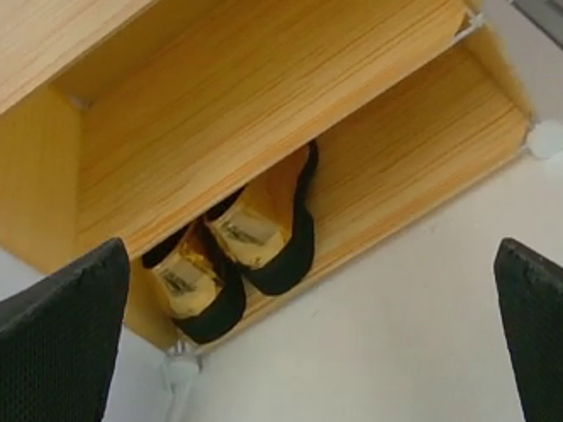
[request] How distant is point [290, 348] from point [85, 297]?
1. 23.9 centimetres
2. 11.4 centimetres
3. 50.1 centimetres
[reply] 3
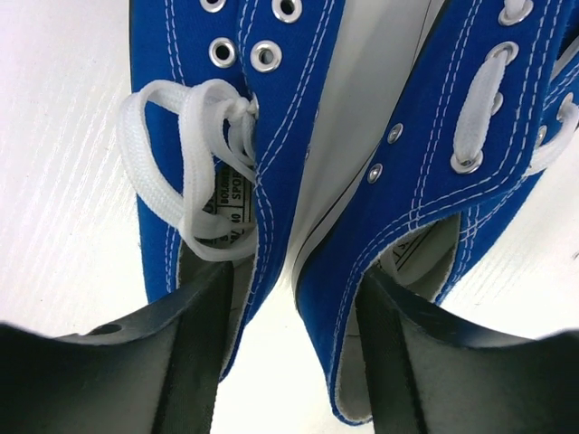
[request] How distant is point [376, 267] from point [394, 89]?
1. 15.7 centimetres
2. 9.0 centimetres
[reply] 2
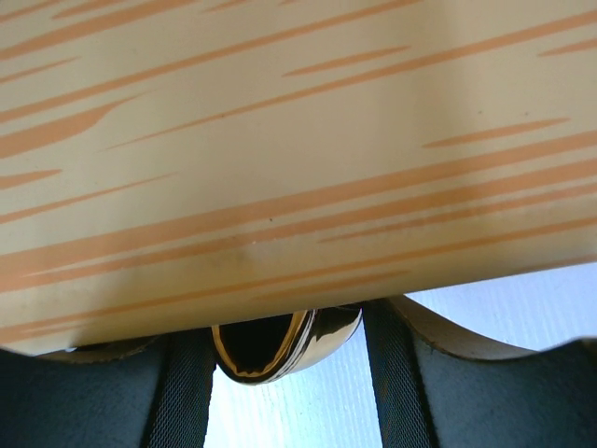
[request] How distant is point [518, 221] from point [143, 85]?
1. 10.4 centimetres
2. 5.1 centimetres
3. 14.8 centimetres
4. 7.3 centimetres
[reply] 4
